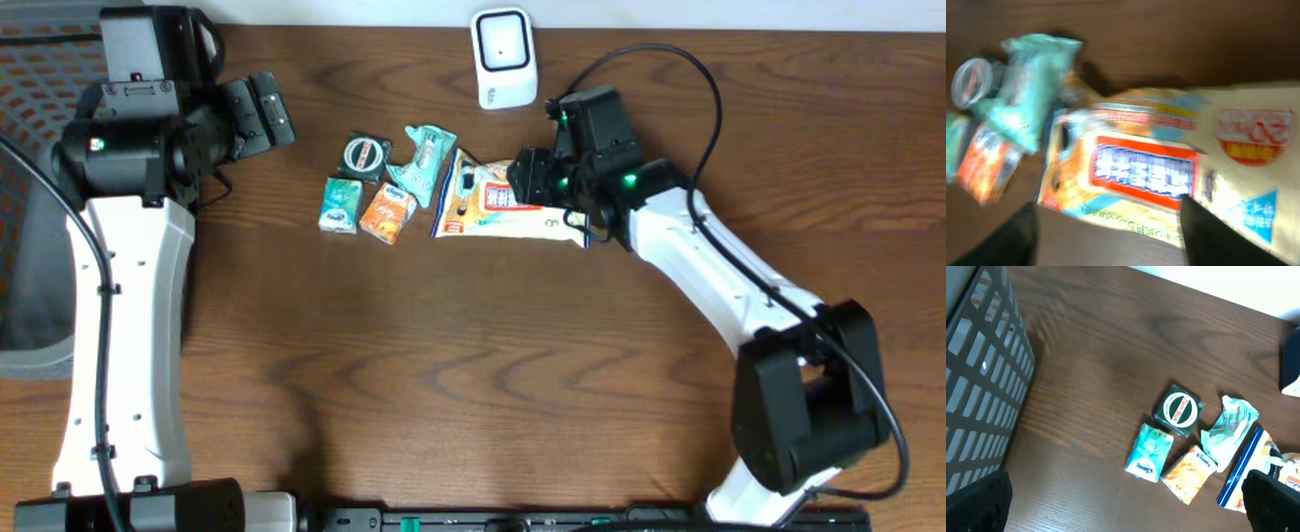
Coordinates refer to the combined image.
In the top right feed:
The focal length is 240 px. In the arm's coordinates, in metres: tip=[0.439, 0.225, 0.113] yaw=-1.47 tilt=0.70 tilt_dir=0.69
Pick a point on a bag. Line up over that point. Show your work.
Bag: pixel (1163, 170)
Spot straight below the gripper: (1150, 197)
Offset right in the picture ≈ 0.010 m
Offset up in the picture ≈ 0.019 m
Picture right, in the arm's axes = (cos(yaw), sin(yaw)) = (cos(-1.47), sin(-1.47)) = (0.101, -0.995)
Picture up, in the arm's axes = (-sin(yaw), cos(yaw)) = (0.995, 0.101)
Move = offset right × picture right + offset up × picture up = 0.010 × (0.101, -0.995) + 0.019 × (0.995, 0.101) = (0.020, -0.008) m
New position = tip + move = (0.439, 0.225) + (0.020, -0.008) = (0.459, 0.217) m
Length of the move = √(0.020² + (-0.008)²) = 0.022 m
Lined up before moving (within 0.02 m)? 0.022 ≥ 0.02, so no
